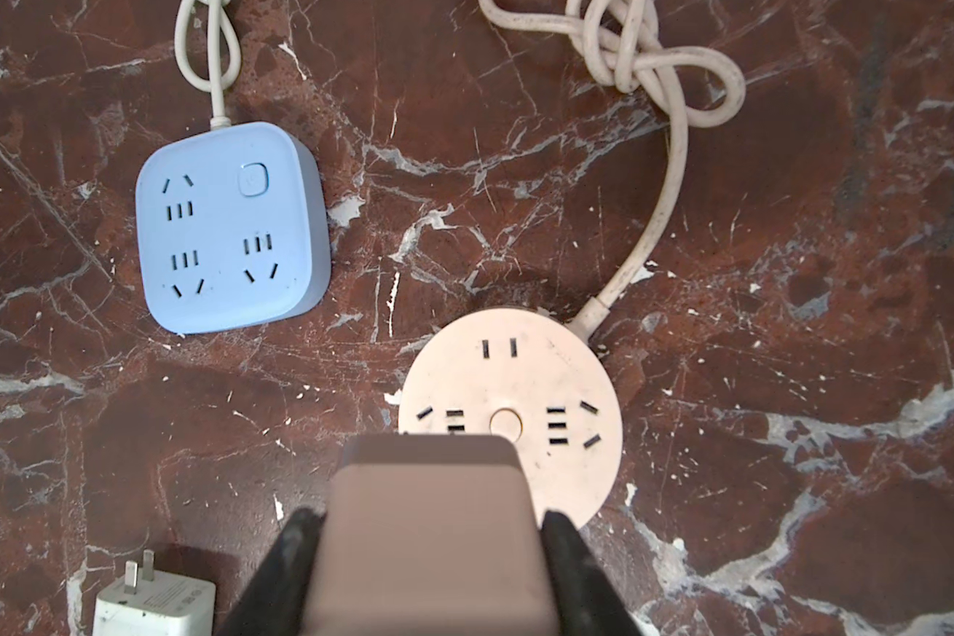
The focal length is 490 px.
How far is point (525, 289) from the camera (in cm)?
25.5
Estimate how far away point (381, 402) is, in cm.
26.5
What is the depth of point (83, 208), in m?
0.310
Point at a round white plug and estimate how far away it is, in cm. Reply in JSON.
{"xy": [507, 374], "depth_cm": 22.4}
